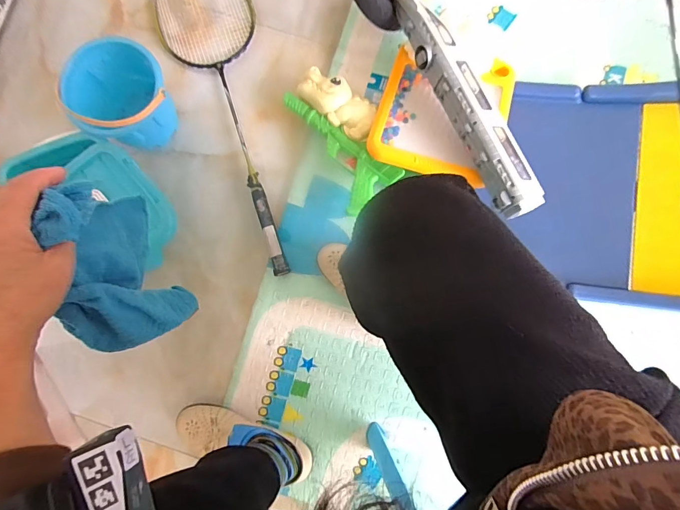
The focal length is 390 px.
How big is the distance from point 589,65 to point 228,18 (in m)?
0.71

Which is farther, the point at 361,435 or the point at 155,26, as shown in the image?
the point at 155,26

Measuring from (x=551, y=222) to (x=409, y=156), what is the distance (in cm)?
37.0

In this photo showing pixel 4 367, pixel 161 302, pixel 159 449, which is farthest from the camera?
pixel 159 449

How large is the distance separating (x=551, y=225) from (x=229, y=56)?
2.373ft

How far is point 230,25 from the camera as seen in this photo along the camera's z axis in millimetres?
776

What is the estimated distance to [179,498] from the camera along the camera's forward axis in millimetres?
385

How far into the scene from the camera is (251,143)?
74.2 centimetres

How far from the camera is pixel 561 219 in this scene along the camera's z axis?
776 mm

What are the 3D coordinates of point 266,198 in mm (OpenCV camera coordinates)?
(-136, -103, 717)

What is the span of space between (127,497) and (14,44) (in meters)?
0.98

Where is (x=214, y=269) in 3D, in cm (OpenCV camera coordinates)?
(-23.5, 2.6, 72.5)

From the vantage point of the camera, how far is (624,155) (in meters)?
0.70

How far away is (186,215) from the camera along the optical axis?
2.435ft

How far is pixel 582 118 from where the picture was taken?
2.348 feet

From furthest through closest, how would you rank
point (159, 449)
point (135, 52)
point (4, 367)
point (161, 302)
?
point (159, 449)
point (135, 52)
point (161, 302)
point (4, 367)

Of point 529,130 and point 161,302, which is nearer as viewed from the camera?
point 161,302

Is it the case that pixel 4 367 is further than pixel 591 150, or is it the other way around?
pixel 591 150

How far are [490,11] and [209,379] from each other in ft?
2.91

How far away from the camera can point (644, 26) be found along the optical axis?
79.0 centimetres

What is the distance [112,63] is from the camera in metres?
0.66

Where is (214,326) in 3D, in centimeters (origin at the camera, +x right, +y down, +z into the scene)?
(-22.9, 13.0, 70.5)

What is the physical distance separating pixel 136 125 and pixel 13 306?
47.7 cm
